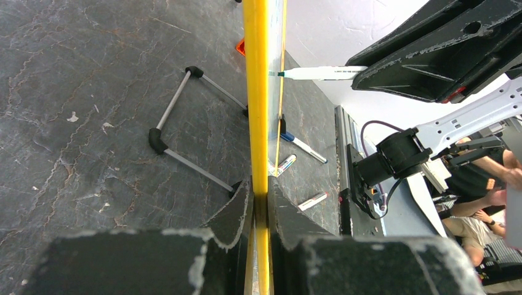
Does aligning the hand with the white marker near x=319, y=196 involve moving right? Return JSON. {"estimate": true}
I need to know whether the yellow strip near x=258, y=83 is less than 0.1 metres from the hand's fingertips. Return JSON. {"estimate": true}
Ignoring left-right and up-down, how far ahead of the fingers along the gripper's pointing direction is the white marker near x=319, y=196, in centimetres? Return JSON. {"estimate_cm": 12.7}
